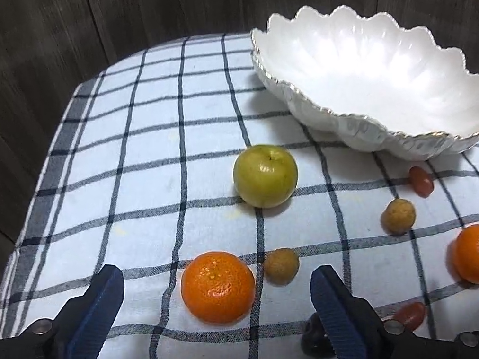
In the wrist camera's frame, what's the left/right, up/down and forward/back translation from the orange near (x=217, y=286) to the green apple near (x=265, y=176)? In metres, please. right 0.033 metres, up 0.063 metres, forward 0.039 metres
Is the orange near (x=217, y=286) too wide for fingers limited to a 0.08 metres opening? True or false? false
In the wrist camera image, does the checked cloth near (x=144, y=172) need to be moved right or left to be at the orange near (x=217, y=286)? right
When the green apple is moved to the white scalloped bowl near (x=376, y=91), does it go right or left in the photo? right
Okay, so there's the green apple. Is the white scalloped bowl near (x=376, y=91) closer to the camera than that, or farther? farther
